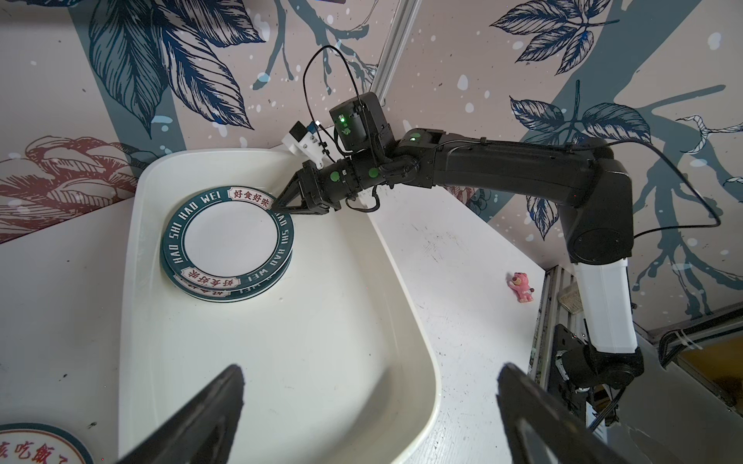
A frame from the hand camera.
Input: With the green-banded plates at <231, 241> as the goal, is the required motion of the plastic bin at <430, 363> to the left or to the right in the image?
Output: Left
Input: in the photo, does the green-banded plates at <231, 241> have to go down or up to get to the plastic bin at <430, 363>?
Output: Down
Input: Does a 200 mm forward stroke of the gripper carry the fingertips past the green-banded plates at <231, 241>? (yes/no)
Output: No
